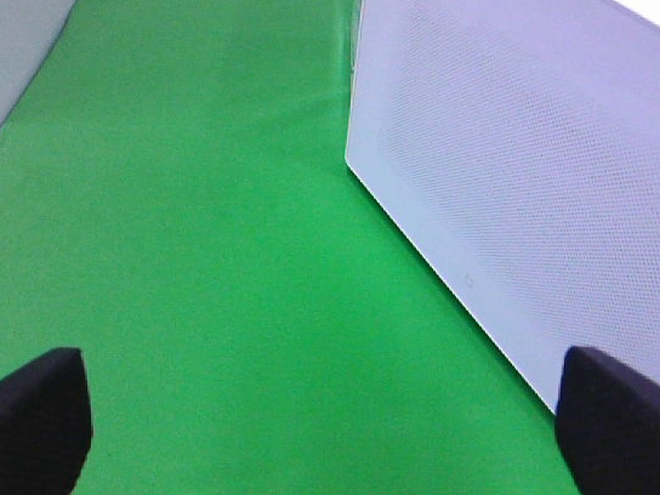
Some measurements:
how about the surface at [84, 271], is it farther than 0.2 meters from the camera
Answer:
yep
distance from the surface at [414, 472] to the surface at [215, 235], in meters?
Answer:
0.222 meters
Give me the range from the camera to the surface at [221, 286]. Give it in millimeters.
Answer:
427 millimeters
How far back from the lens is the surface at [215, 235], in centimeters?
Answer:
45.6 centimeters
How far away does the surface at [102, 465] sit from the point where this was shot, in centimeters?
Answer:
34.7 centimeters
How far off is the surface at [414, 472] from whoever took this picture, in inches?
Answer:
13.7 inches
